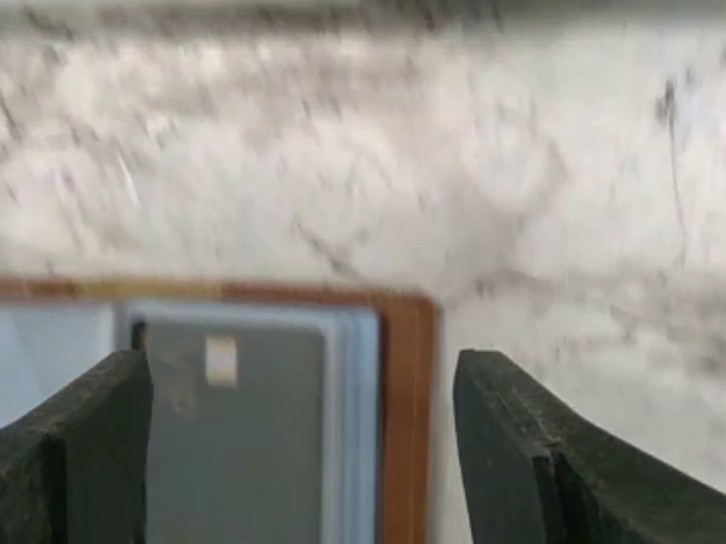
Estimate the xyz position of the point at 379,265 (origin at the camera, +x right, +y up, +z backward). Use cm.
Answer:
(0.4, 0.2, -22.7)

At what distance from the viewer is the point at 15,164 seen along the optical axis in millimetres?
252

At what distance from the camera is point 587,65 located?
0.694ft

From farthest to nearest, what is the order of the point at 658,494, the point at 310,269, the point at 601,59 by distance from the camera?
the point at 310,269
the point at 601,59
the point at 658,494

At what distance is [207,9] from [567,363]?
0.433 feet

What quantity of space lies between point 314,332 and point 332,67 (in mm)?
69

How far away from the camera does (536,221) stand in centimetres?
21.7

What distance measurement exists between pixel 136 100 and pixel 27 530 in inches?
6.83

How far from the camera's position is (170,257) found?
24.2 cm

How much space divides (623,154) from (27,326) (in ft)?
0.511

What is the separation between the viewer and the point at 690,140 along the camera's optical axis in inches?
8.15

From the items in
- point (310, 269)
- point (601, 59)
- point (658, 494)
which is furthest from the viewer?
point (310, 269)

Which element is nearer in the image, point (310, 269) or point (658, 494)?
point (658, 494)

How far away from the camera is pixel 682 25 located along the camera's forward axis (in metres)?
0.206

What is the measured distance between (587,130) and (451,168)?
3.4 centimetres

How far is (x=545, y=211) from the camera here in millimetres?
216

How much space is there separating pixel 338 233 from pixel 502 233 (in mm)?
42

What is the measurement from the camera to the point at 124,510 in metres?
0.127

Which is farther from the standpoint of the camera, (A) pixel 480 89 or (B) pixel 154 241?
(B) pixel 154 241

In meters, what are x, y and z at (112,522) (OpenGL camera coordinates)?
(-0.034, -0.034, -0.120)

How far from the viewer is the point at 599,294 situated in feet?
0.703

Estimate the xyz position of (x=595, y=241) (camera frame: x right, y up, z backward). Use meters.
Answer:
(0.056, 0.007, -0.214)

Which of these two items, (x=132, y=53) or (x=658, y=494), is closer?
(x=658, y=494)
